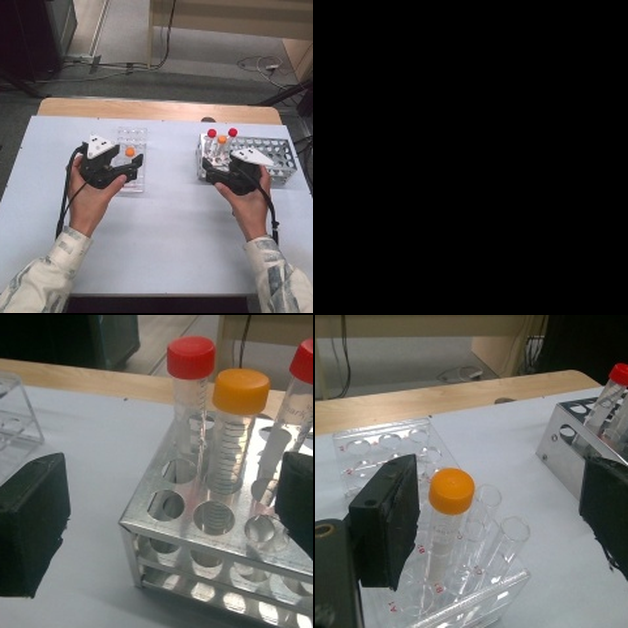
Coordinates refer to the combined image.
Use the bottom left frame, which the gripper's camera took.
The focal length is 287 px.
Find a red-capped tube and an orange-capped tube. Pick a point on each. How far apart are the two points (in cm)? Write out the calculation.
Red-capped tube: at (191, 360), depth: about 11.8 cm
Orange-capped tube: at (238, 394), depth: about 10.6 cm
Offset in the image plane: about 2.4 cm
Depth offset = 11.8 - 10.6 = 1.2 cm
Total distance = sqrt(offset in the image plane^2 + depth offset^2) = sqrt(2.4^2 + 1.2^2) = 2.7 cm
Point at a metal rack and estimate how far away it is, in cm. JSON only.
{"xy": [170, 513], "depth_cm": 13.8}
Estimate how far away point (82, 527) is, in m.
0.218
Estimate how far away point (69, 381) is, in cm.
42.9
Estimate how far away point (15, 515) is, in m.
0.062
